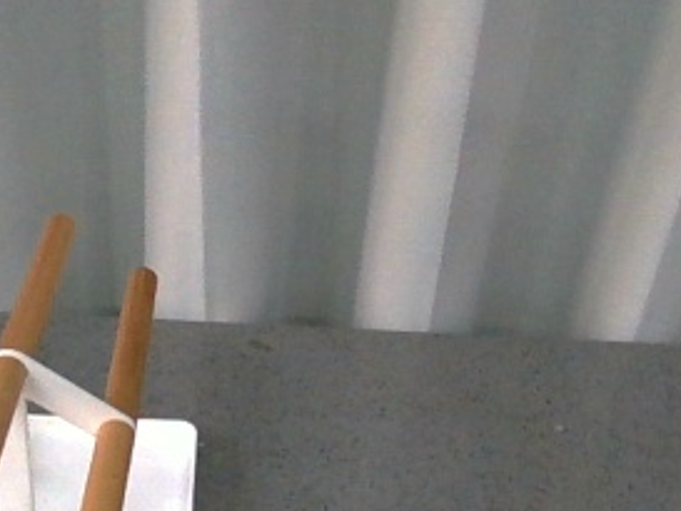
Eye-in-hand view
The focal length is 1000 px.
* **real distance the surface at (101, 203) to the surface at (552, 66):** 307 millimetres
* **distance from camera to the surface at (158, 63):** 598 millimetres
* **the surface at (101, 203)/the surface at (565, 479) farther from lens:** the surface at (101, 203)
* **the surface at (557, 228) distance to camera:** 702 millimetres
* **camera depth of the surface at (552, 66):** 636 millimetres
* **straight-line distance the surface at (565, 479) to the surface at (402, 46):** 269 millimetres
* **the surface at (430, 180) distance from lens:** 637 millimetres
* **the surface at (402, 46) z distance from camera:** 608 millimetres
